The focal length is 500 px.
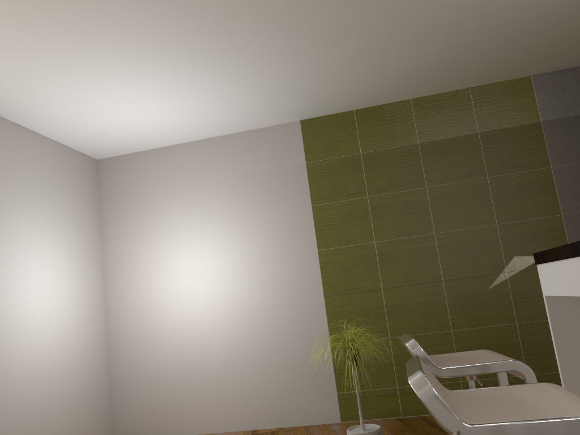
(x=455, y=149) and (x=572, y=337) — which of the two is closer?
(x=572, y=337)

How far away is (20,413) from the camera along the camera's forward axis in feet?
11.9

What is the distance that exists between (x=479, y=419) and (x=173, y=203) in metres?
4.17

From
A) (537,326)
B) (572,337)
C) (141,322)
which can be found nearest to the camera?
(572,337)

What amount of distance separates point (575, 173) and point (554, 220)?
437 mm

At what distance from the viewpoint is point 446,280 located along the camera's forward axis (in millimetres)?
4316

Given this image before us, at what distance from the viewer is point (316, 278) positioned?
454 cm

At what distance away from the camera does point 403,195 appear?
449 centimetres

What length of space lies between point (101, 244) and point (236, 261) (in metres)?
1.41

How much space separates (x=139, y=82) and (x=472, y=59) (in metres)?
2.56

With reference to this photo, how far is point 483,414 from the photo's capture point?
3.76 ft

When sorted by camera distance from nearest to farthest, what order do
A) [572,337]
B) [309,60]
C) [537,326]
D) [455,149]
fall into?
[572,337] < [309,60] < [537,326] < [455,149]

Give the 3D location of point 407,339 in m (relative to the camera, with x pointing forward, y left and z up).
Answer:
(2.01, -0.47, -0.49)

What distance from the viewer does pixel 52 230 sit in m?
4.29

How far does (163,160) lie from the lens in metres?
5.02

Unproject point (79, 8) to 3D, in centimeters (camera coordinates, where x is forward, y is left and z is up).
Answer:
(272, 114, 113)

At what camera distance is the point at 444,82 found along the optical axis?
14.2ft

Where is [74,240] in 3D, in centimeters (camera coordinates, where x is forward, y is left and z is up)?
(457, 196, -21)

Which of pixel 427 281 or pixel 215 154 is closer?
pixel 427 281

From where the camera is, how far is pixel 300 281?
456 cm

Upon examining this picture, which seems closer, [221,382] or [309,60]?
[309,60]

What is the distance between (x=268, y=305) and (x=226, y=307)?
0.40m

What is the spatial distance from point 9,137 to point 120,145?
1060 mm
